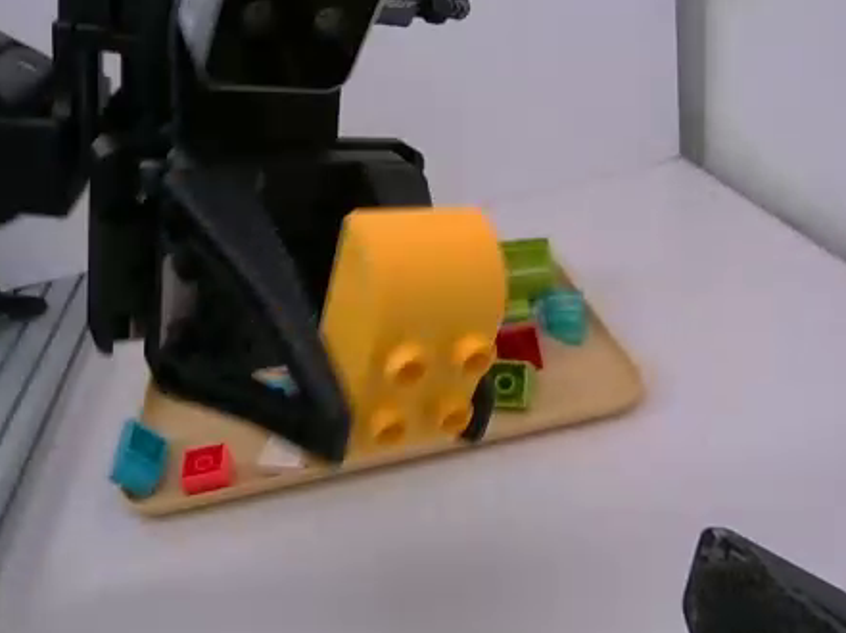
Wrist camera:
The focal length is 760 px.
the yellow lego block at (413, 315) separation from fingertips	0.06 metres.
